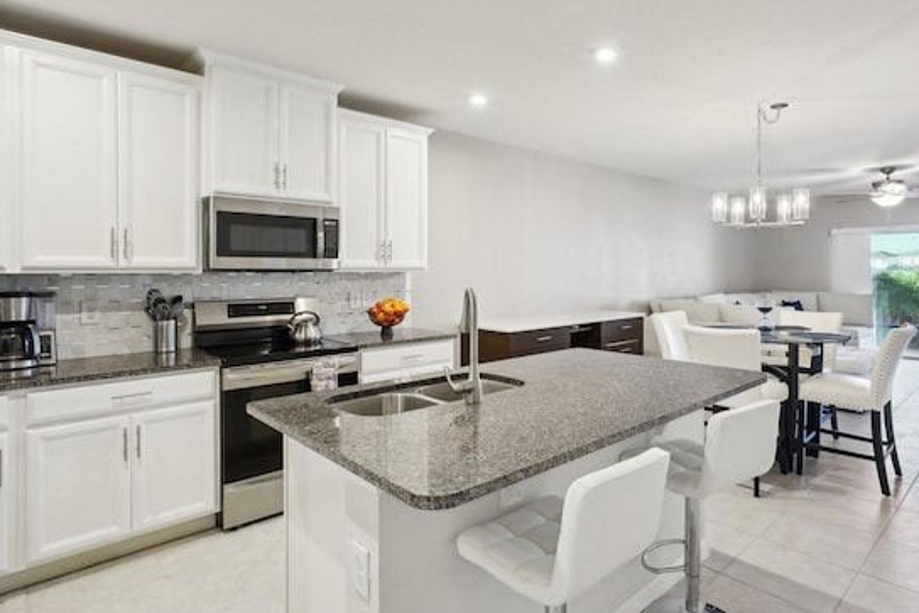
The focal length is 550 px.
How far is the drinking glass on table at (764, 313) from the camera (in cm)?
439.1
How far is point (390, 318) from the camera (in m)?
3.66
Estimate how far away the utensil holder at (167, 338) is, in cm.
293.2
